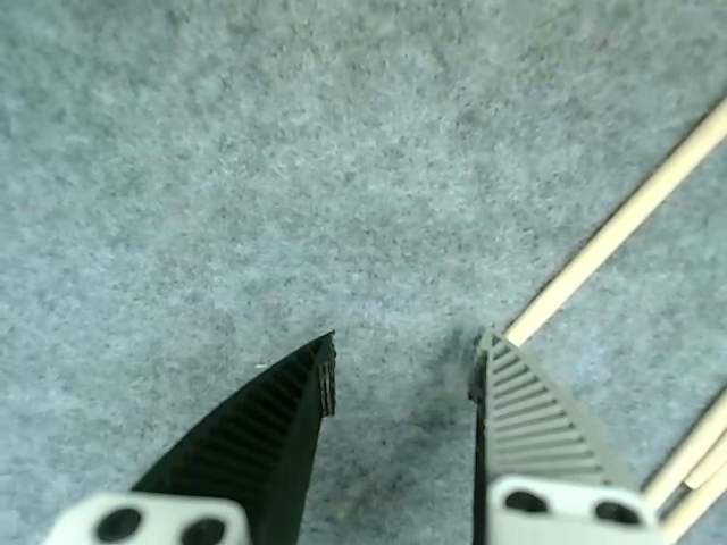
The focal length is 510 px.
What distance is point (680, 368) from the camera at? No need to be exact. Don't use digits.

Fourteen centimetres.

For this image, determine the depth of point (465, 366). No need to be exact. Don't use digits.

Thirteen centimetres.

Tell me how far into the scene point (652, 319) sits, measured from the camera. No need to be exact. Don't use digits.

Thirteen centimetres.

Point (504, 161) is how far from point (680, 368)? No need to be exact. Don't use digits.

Seven centimetres.

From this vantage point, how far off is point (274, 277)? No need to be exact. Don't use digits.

Twelve centimetres.

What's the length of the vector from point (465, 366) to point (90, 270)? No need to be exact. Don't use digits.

Ten centimetres.

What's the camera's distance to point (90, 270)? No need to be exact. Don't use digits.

Thirteen centimetres.

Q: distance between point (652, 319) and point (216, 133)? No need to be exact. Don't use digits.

Eleven centimetres.

